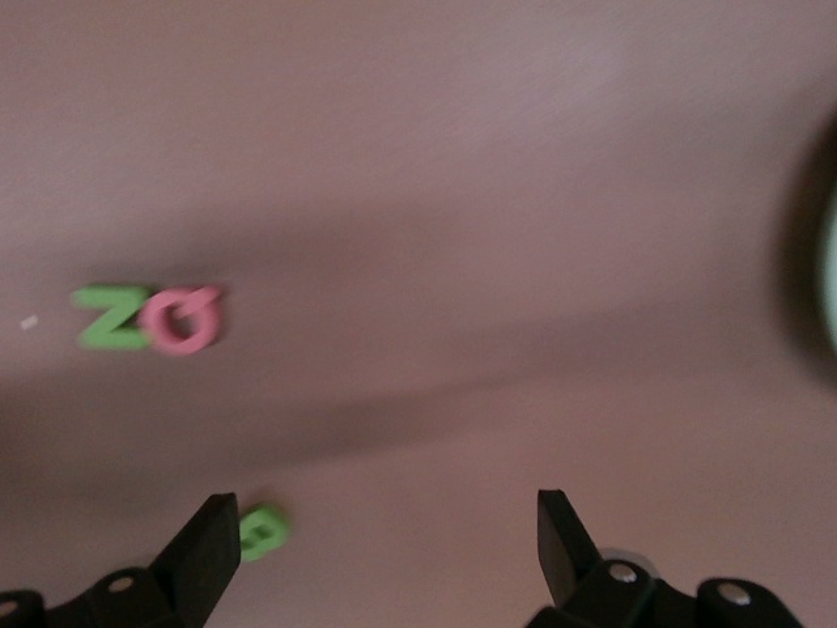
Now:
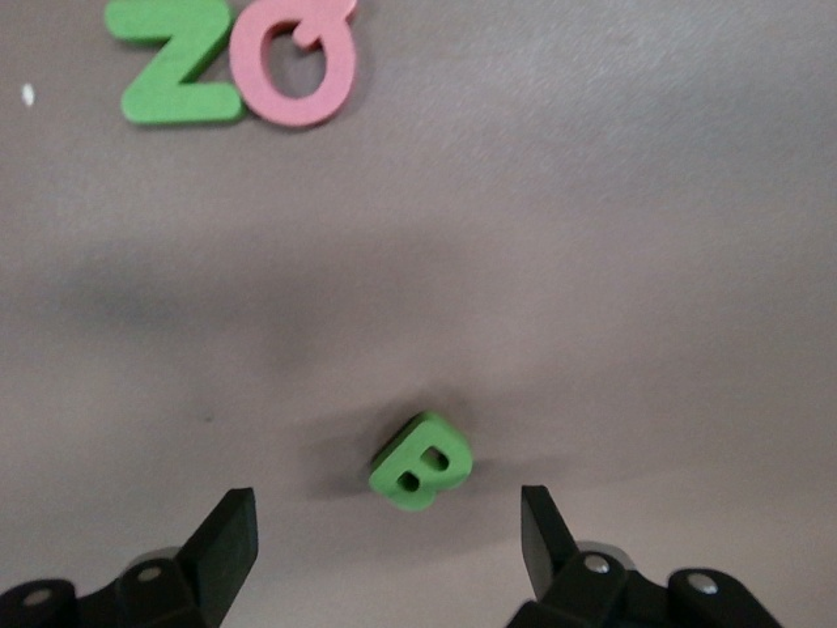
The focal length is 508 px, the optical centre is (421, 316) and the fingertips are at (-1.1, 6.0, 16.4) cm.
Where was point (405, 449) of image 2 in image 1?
[245, 526]
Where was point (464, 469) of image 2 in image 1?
[281, 538]
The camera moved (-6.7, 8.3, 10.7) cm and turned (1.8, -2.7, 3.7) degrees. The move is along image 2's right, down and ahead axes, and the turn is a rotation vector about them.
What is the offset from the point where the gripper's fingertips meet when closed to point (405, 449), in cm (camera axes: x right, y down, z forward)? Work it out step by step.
Same point in image 1: (245, 526)
Lens distortion: small
Corrected for the turn = (245, 526) rotated by (-1.8, 2.7, -3.7) degrees = (283, 552)
Shift in x = 283 - 405 = -122 px
Pixels from centre = 283 - 421 = -138 px
Depth = (focal length · move right - pixels from centre · move ahead) / shift = (508 · (-6.7) - (-138) · 10.7) / (-122) = (-3403.6 - (-1476.6)) / (-122) = -1927 / (-122) = 15.8 cm
Right of the camera = (x - centre x) · depth / focal length = (405 - 421) · 15.8 / 508 = -0.5 cm
Down from the camera = (y - centre y) · depth / focal length = (449 - 316) · 15.8 / 508 = 4.1 cm
From the fingertips = (right, down, depth) - fingertips = (-0.5, 4.1, 15.8) - (-1.1, 6.0, 16.4) = (0.6, -1.9, -0.6) cm
Would closing now pinch that exact spot? no
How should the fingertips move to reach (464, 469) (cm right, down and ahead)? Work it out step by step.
Same point in image 1: (281, 538)
Lens distortion: small
Corrected for the turn = (281, 538) rotated by (-1.8, 2.7, -3.7) degrees = (320, 563)
Shift in x = 320 - 464 = -144 px
Pixels from centre = 320 - 421 = -101 px
Depth = (focal length · move right - pixels from centre · move ahead) / shift = (508 · (-6.7) - (-101) · 10.7) / (-144) = (-3403.6 - (-1080.7)) / (-144) = -2322.9 / (-144) = 16.1 cm
Right of the camera = (x - centre x) · depth / focal length = (464 - 421) · 16.1 / 508 = 1.4 cm
Down from the camera = (y - centre y) · depth / focal length = (469 - 316) · 16.1 / 508 = 4.8 cm
From the fingertips = (right, down, depth) - fingertips = (1.4, 4.8, 16.1) - (-1.1, 6.0, 16.4) = (2.5, -1.2, -0.3) cm
Would closing now pinch that exact spot? maybe
